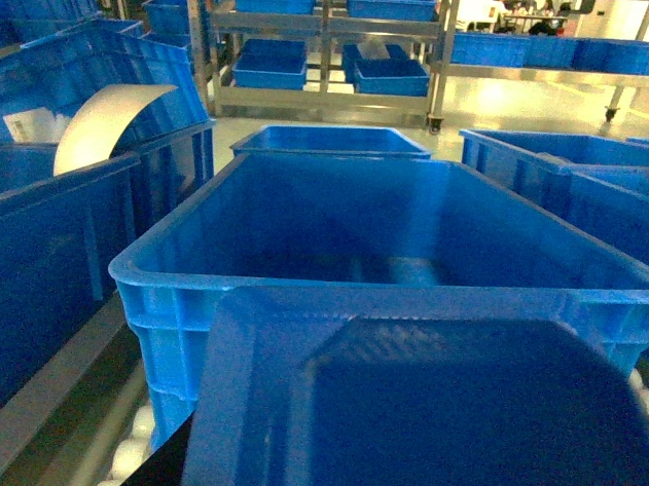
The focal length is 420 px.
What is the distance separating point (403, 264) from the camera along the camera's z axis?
2.053 feet

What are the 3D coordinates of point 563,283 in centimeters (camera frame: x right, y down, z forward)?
(18.7, 3.2, 32.1)

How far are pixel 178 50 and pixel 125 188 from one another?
0.455 meters

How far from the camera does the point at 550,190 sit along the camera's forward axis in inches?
24.48

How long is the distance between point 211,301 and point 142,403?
0.746ft

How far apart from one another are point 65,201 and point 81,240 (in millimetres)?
54

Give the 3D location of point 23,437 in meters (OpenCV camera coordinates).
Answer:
(-0.210, 0.136, 0.288)

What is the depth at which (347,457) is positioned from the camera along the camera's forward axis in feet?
0.222

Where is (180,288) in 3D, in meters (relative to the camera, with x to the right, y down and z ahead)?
(-0.070, 0.022, 0.204)

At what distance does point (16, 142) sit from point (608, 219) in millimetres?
786

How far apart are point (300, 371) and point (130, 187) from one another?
0.542 meters

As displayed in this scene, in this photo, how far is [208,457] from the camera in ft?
0.273

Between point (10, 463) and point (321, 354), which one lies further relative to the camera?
point (10, 463)

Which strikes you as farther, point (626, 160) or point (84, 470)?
point (626, 160)

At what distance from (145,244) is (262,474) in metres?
0.205

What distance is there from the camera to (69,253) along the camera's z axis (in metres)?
0.432

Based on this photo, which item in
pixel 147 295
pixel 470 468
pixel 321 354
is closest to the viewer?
pixel 470 468

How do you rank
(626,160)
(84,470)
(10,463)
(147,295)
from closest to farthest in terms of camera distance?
(147,295), (10,463), (84,470), (626,160)

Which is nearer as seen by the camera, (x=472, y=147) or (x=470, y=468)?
(x=470, y=468)

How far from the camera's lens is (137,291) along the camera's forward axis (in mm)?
217

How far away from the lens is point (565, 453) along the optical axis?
0.069 metres

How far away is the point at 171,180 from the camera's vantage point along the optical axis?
739mm

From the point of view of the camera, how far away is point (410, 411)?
2.97 inches
